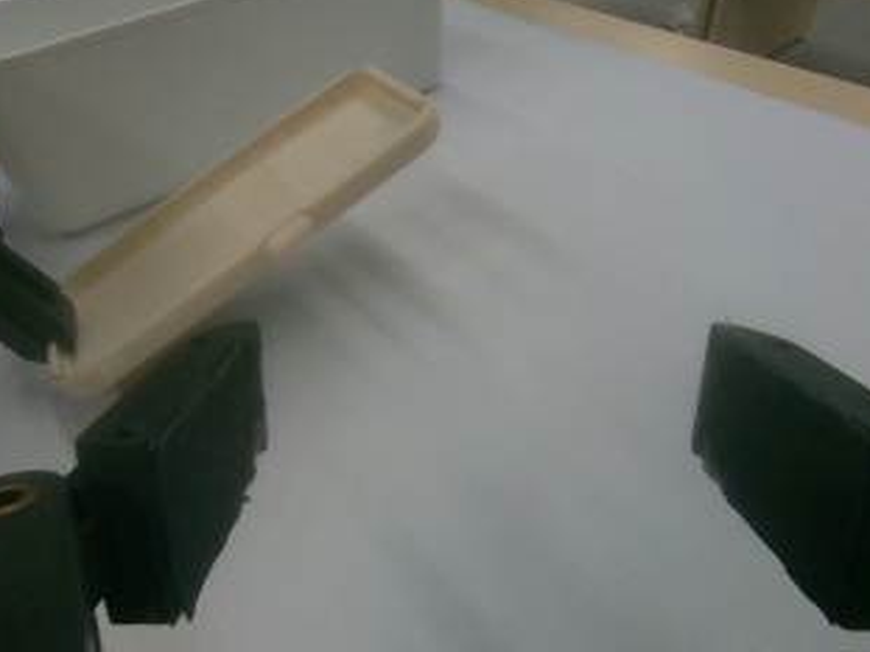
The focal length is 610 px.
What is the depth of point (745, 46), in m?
1.805
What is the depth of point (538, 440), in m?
0.212
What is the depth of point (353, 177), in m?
0.222
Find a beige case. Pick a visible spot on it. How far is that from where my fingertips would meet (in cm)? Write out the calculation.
Where the fingertips would meet: at (472, 351), depth ≈ 11.2 cm
Beige case: at (222, 230), depth ≈ 25.9 cm
Forward = object depth − fingertip depth = 25.9 − 11.2 = 14.7 cm
Right of the fingertips ≈ -9.5 cm
Down from the fingertips ≈ -4.3 cm
Straight-line distance = √(forward² + right² + down²) = √(14.7² + (-9.5)² + (-4.3)²) = 18.0 cm
